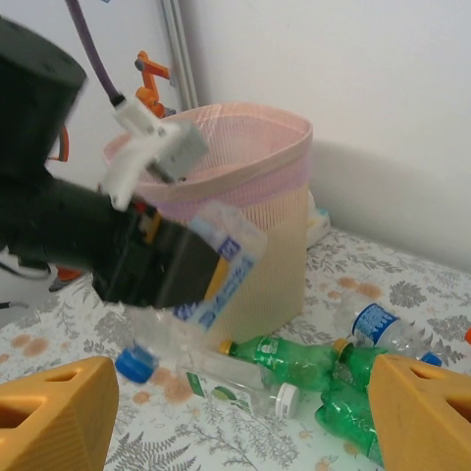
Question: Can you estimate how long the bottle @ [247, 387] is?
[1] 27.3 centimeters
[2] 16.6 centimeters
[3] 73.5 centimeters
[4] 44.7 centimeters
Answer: [2]

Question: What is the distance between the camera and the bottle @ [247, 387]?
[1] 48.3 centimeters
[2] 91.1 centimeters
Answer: [1]

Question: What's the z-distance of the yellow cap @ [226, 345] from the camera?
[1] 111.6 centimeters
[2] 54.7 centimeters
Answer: [2]

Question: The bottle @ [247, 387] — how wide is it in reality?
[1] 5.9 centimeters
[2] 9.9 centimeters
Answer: [1]

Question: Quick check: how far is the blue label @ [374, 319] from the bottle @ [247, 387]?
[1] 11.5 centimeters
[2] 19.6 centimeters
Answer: [2]

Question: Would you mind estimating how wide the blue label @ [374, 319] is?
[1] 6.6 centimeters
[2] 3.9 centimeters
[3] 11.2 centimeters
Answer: [2]

